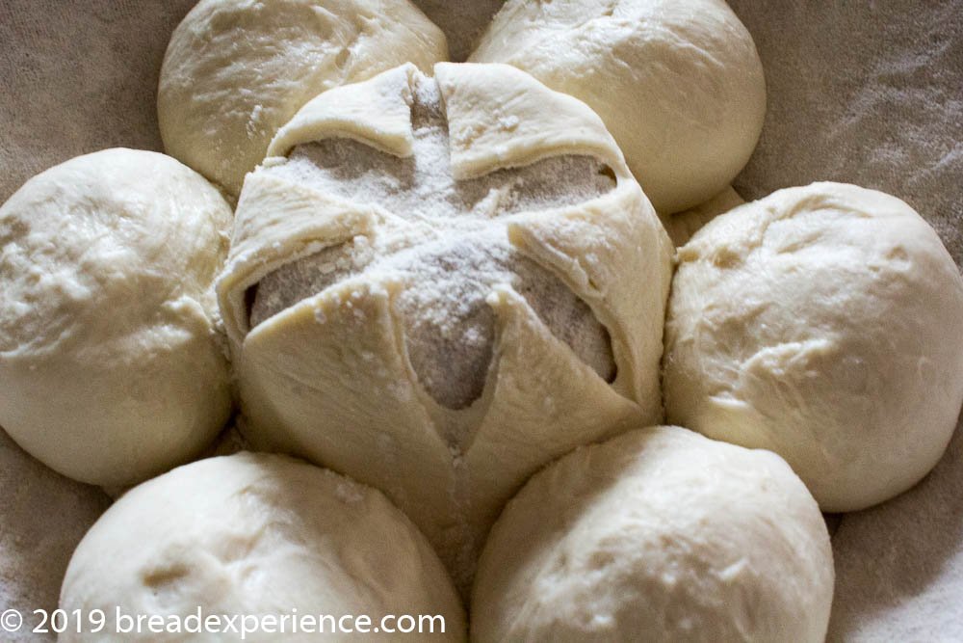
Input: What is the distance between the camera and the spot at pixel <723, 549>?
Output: 36.0 centimetres
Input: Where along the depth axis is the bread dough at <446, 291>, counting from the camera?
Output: 38.1 centimetres
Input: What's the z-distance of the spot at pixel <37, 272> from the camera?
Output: 40.9 centimetres
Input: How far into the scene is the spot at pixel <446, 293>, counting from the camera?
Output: 38.1 centimetres
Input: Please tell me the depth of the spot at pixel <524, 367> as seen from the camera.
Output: 37.7 centimetres
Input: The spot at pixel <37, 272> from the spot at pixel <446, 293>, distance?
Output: 13.3 centimetres
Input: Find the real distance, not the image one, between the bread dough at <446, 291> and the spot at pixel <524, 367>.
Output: 3.2 centimetres
